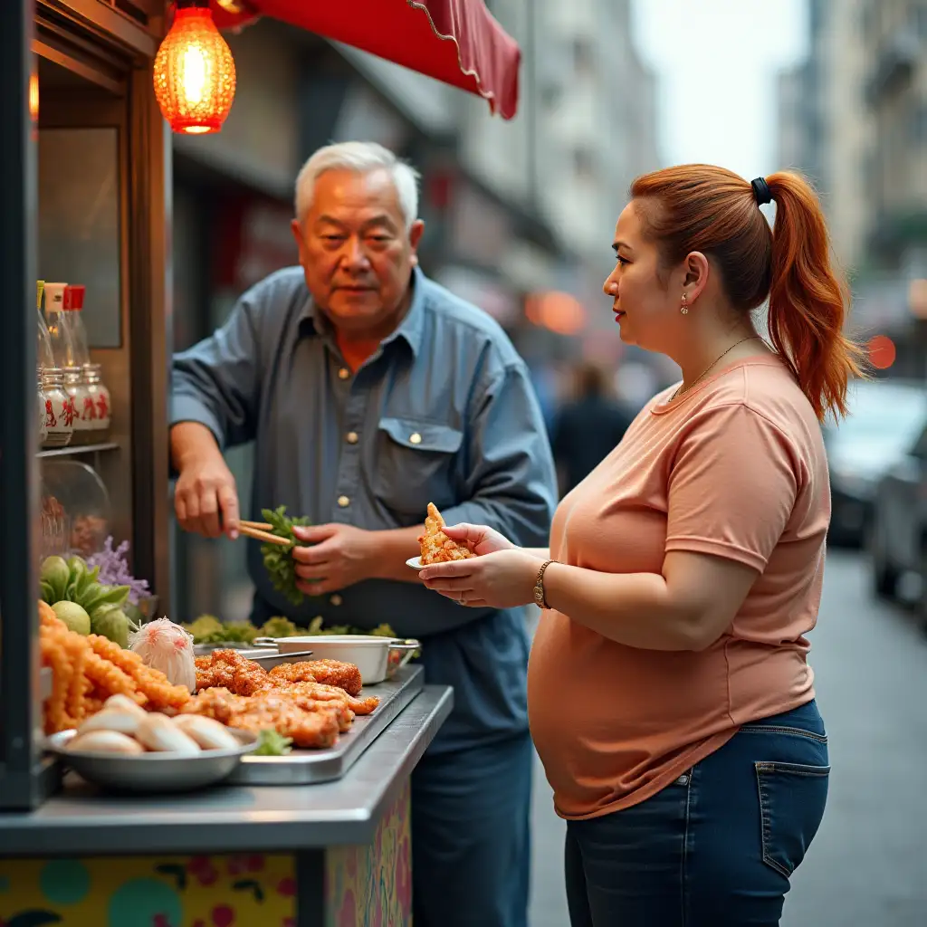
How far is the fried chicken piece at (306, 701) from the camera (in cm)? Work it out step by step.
Edges: (259, 688), (350, 726)
Real size: about 20.1 cm
Size in pixels = sqrt((350 - 259)^2 + (726 - 688)^2) = 99 px
Focal length: about 1340 px
Distance = focal length * real size / size in pixels = 1340 * 20.1 / 99 = 272.1 cm
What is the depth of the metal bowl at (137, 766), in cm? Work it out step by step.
Edges: (44, 745), (256, 745)
Real size: about 36.3 cm
Size in pixels = 256 - 44 = 212 px
Distance = focal length * real size / size in pixels = 1340 * 36.3 / 212 = 229.4 cm
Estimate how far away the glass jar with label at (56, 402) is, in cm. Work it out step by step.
Edges: (54, 366), (58, 447)
Real size: about 20.1 cm
Size in pixels = sqrt((58 - 54)^2 + (447 - 366)^2) = 81 px
Distance = focal length * real size / size in pixels = 1340 * 20.1 / 81 = 332.5 cm
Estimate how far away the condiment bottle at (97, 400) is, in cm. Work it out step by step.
Edges: (93, 362), (102, 439)
Real size: about 21.1 cm
Size in pixels = sqrt((102 - 93)^2 + (439 - 362)^2) = 78 px
Distance = focal length * real size / size in pixels = 1340 * 21.1 / 78 = 362.5 cm
